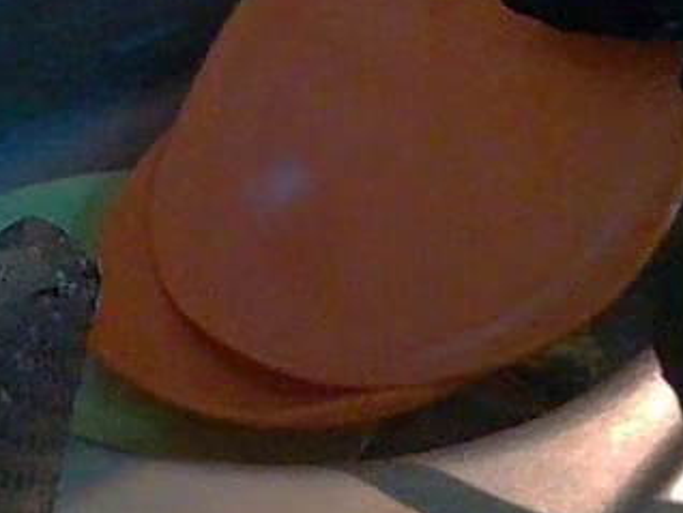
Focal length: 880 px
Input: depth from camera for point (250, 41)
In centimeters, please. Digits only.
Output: 34.9
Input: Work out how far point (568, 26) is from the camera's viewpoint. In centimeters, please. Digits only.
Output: 28.1
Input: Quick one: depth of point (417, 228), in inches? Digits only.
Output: 11.1
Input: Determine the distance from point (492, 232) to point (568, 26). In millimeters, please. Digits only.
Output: 71
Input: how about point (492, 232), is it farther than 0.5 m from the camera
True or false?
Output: false
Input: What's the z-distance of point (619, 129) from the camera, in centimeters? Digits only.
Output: 26.9
